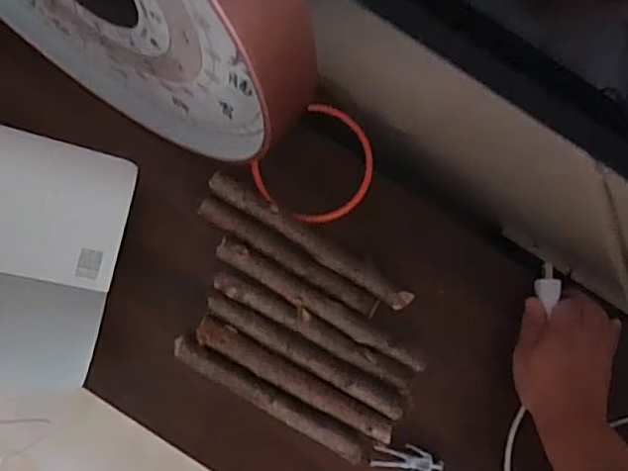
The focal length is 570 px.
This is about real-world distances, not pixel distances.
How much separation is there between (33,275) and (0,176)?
82mm

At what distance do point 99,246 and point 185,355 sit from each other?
123 millimetres

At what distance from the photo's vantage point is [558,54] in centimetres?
105.5

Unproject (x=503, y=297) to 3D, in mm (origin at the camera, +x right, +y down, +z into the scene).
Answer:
(184, 60, 548)

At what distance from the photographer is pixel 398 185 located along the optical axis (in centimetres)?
52.6

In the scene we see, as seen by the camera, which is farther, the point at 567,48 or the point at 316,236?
the point at 567,48

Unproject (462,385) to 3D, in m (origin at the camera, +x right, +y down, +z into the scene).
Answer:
(0.139, 0.141, 0.532)

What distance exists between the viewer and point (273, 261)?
0.485 m

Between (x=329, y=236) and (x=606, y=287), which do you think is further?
(x=606, y=287)

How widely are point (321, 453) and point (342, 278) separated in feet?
0.540

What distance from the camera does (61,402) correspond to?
886 millimetres

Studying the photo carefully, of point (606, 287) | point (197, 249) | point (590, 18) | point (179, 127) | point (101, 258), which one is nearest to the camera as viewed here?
point (101, 258)

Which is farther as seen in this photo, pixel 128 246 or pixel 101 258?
pixel 128 246

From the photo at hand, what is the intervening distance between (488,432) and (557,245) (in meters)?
0.210

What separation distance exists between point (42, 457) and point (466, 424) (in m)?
0.694

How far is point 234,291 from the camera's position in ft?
1.574

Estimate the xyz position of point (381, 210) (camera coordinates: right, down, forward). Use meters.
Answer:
(0.062, -0.023, 0.516)

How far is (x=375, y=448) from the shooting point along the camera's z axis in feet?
1.602

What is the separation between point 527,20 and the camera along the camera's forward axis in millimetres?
1028

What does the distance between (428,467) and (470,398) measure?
8.2 cm

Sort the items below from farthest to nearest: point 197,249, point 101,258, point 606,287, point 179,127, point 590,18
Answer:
point 590,18, point 606,287, point 197,249, point 179,127, point 101,258

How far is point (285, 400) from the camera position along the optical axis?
1.555ft

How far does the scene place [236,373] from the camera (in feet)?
1.553
